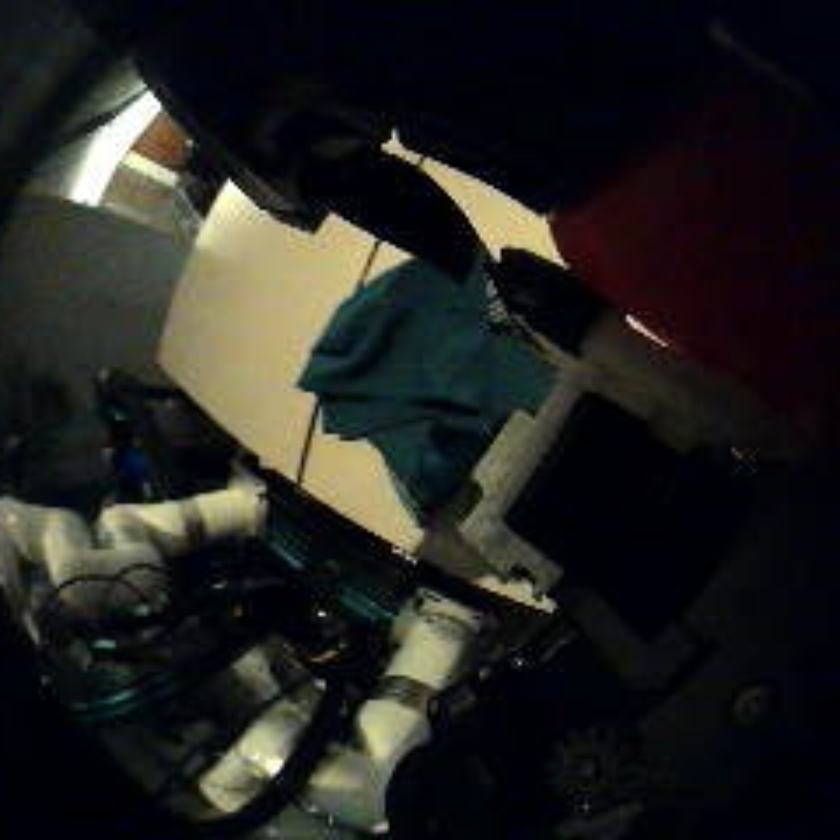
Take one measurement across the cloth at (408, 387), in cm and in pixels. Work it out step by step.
Physical span ≈ 19.7 cm
Edges: (364, 435), (485, 308)
Span in the image = √((485 − 364)² + (435 − 308)²) = 175 px
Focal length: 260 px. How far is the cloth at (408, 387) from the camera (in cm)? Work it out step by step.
Distance from the camera = focal length × physical span / span in the image = 260 × 19.7 / 175 = 29.3 cm
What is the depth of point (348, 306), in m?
0.29
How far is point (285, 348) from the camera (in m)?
0.40
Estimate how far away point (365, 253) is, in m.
0.36
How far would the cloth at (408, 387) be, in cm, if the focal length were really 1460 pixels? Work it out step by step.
Distance from the camera = focal length × physical span / span in the image = 1460 × 19.7 / 175 = 164.4 cm
